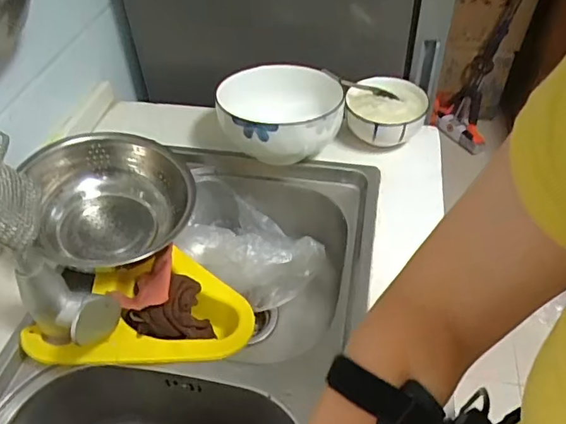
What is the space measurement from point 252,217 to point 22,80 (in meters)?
0.422

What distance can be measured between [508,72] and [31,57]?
1783 mm

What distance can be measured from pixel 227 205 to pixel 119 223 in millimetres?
173

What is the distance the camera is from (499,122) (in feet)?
6.615

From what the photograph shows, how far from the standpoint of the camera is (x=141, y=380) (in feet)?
1.926

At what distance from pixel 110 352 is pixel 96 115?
1.587 ft

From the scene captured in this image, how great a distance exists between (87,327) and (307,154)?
1.215 feet

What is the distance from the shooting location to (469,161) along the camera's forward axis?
187.2cm

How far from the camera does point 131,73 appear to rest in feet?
3.313

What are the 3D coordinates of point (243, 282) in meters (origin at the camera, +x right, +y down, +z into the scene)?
(-0.057, 0.103, 0.725)

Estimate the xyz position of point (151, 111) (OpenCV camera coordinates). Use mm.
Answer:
(-229, -176, 874)

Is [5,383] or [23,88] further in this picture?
[23,88]

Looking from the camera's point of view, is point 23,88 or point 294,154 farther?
point 23,88

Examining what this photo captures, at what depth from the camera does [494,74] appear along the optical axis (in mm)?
1886

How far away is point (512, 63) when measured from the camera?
194.7cm

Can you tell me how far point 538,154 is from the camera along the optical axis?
243mm

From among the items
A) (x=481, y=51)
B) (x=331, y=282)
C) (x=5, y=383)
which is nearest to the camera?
(x=5, y=383)

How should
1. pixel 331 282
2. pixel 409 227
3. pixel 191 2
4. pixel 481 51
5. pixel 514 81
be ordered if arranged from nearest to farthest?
pixel 191 2 → pixel 409 227 → pixel 331 282 → pixel 481 51 → pixel 514 81

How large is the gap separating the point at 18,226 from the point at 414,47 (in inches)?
28.95

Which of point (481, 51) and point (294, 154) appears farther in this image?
point (481, 51)

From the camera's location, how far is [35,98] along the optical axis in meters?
0.821

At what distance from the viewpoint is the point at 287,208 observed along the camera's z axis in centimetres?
79.6

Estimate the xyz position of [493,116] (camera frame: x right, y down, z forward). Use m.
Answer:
(0.853, -0.388, 2.031)
